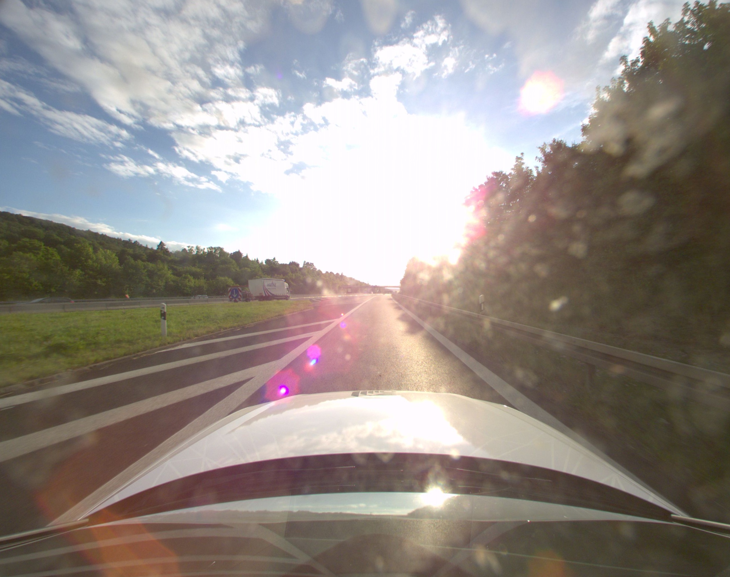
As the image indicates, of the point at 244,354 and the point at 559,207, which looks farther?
the point at 559,207

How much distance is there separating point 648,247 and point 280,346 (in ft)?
34.3

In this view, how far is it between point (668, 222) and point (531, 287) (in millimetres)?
5571

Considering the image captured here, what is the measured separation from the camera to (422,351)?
21.4 ft

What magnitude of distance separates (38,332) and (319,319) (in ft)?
29.7

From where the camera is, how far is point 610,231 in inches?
327

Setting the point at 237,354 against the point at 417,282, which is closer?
the point at 237,354

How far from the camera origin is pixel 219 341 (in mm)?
8103

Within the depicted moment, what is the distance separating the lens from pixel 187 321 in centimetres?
1059

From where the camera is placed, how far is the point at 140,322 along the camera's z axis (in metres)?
10.4

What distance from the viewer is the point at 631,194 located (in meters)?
7.87

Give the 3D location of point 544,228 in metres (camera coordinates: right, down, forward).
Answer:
(7.64, -2.51, 11.96)

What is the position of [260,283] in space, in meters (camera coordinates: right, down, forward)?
(-17.34, -0.46, 43.05)

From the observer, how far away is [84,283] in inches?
2190

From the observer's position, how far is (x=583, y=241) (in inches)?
389

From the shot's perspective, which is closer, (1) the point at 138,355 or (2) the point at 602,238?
(1) the point at 138,355

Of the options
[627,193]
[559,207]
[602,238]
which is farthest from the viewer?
[559,207]

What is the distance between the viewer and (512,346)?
273 inches

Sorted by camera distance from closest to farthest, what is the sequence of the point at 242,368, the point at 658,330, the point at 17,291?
1. the point at 242,368
2. the point at 658,330
3. the point at 17,291

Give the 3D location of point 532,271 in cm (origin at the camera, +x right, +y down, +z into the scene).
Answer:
(785, -75, 1319)

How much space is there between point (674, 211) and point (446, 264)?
23.0m

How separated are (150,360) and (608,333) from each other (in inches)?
435

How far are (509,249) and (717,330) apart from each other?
34.1 feet
